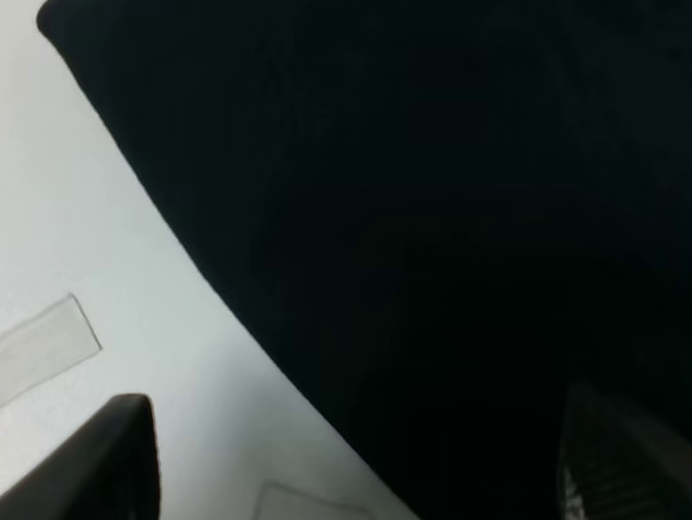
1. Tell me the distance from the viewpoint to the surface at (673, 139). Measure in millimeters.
231mm.
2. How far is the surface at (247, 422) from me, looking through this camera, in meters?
0.19m.
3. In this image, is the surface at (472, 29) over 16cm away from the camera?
Yep.
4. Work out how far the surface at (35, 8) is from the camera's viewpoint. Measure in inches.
7in.
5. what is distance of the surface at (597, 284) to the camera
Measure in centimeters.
21cm.
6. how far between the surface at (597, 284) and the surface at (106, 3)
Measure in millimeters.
144mm.
